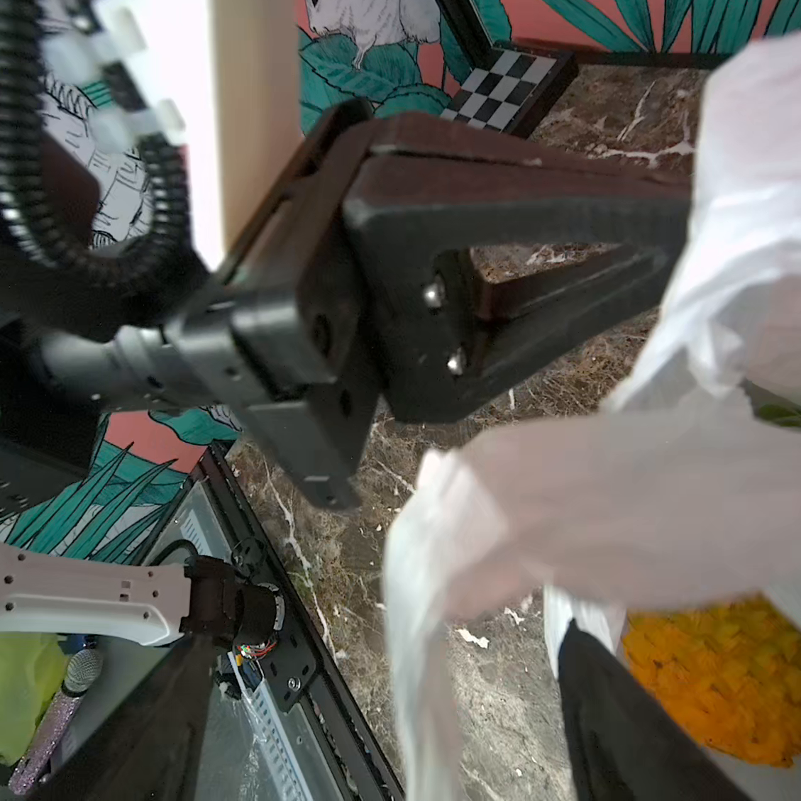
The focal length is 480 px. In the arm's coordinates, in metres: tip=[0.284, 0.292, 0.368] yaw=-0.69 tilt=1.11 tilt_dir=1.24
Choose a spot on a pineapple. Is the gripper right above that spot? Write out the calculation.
Pineapple: at (726, 679)
Where the gripper would land: (665, 683)
Offset right in the image ≈ 0.043 m
Offset up in the image ≈ 0.002 m
Image right, in the arm's axes = (cos(yaw), sin(yaw)) = (cos(-0.69), sin(-0.69)) = (0.771, -0.637)
Image up, in the arm's axes = (-sin(yaw), cos(yaw)) = (0.637, 0.771)
Move = offset right × image right + offset up × image up = 0.043 × (0.771, -0.637) + 0.002 × (0.637, 0.771) = (0.034, -0.026) m
New position = tip + move = (0.284, 0.292) + (0.034, -0.026) = (0.318, 0.266) m
Distance to move = √(0.034² + (-0.026)²) = 0.043 m
Lined up (within 0.02 m)? 0.043 ≥ 0.02, so no
